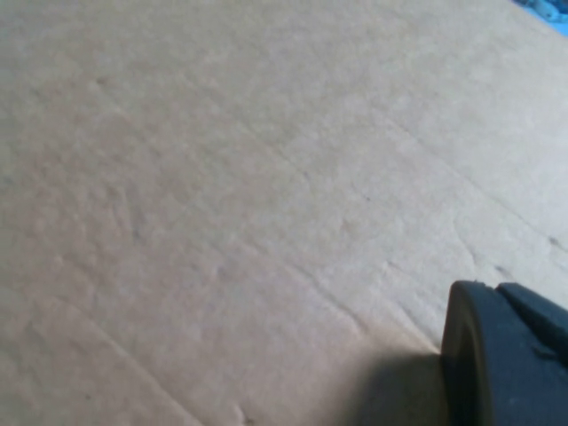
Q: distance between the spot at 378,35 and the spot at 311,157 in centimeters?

9.2 cm

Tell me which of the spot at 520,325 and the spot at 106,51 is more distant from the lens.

the spot at 106,51

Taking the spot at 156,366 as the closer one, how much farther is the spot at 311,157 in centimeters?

5.8 cm

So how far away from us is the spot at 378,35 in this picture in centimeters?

24.1 cm

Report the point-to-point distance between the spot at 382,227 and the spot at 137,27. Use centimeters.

11.0 cm

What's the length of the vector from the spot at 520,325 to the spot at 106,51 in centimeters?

14.8 cm

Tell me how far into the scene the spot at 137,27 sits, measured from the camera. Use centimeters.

19.1 cm

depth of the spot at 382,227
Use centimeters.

17.2 cm

